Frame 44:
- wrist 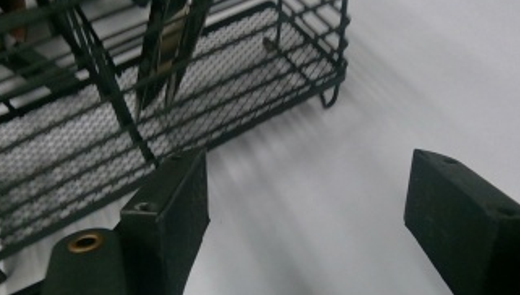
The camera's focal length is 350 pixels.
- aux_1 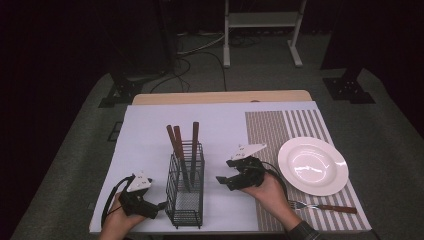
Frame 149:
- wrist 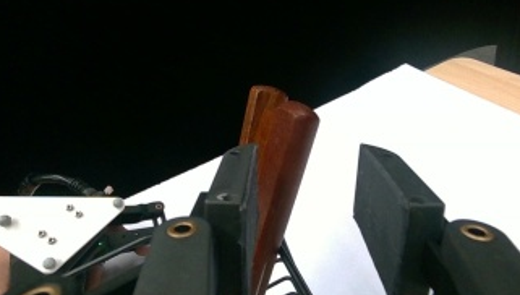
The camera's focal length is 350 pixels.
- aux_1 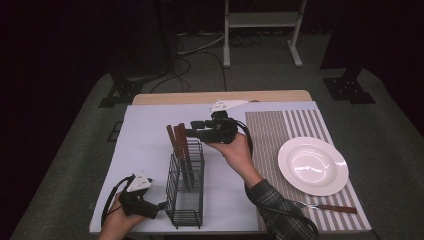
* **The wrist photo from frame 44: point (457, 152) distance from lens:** 7 inches
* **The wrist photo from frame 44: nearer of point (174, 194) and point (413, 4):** point (174, 194)
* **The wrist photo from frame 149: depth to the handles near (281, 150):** 5 inches
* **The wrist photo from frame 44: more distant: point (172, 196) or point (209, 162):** point (209, 162)
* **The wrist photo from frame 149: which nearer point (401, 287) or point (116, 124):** point (401, 287)
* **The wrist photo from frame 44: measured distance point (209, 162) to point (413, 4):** 7 inches
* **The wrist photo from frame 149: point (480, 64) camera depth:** 19 inches
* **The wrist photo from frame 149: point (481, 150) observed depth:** 13 inches
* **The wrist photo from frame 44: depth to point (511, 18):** 9 inches
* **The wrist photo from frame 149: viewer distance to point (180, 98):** 40 inches
